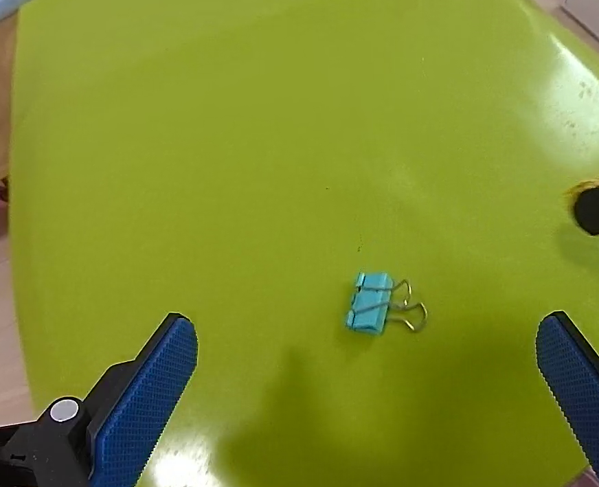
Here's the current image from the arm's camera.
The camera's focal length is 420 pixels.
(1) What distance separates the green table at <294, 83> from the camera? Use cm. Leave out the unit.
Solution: 24.9
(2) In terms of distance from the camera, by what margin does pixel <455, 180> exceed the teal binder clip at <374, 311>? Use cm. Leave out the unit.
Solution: 3.2
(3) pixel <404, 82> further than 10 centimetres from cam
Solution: Yes
